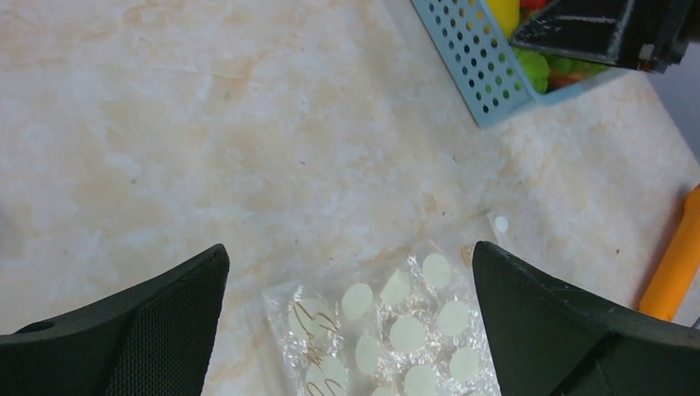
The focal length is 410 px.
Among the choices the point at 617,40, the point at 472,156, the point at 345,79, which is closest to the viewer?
the point at 617,40

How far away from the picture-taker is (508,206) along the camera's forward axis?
0.418m

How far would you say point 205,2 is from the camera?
35.6 centimetres

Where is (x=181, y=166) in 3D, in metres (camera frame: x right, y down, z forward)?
(-0.129, -0.024, 0.313)

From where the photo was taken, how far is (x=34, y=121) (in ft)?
0.936

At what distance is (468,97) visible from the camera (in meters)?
0.420

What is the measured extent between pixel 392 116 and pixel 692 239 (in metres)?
0.386

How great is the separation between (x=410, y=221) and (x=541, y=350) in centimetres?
27.7

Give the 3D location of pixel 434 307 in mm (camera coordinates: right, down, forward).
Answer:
(73, 94, 351)

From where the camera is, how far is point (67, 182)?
28.3cm

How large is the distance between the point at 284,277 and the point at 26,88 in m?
0.229

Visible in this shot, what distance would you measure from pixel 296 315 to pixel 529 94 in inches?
10.50

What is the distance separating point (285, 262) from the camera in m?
0.323

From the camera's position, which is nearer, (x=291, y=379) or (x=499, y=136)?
(x=291, y=379)

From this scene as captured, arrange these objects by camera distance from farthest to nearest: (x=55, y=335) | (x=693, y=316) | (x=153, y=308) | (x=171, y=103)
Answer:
(x=693, y=316)
(x=171, y=103)
(x=153, y=308)
(x=55, y=335)

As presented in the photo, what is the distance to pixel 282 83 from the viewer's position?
36.2 cm

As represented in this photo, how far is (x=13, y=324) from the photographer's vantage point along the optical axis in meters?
0.253

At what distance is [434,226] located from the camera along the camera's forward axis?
380 mm

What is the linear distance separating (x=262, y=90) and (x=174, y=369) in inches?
11.32

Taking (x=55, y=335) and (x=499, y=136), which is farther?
(x=499, y=136)

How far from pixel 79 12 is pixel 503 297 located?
0.365 meters

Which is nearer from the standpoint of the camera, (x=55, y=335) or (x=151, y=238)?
(x=55, y=335)

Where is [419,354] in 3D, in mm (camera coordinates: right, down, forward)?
(58, 132, 342)
